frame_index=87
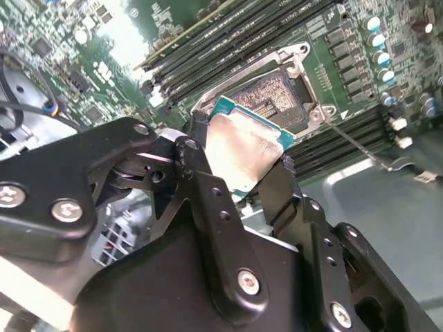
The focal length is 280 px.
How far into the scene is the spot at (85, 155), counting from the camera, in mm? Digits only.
78
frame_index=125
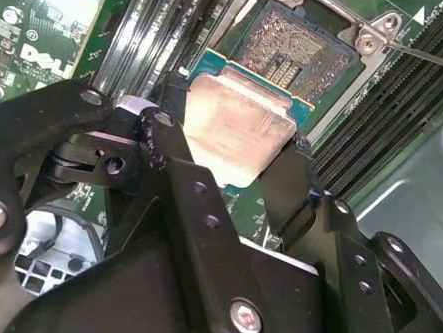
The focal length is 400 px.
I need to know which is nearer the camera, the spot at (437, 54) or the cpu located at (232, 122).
cpu located at (232, 122)
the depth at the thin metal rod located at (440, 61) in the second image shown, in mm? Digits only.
149
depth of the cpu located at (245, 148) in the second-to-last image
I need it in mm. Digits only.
142
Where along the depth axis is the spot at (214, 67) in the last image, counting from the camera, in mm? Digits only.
135
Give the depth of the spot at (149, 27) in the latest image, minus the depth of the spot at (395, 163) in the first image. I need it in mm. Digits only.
-55
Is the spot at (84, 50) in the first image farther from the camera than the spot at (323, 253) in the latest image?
yes
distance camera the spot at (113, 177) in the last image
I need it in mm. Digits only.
105
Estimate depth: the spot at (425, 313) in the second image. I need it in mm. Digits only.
98
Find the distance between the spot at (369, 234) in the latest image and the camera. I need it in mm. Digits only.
230
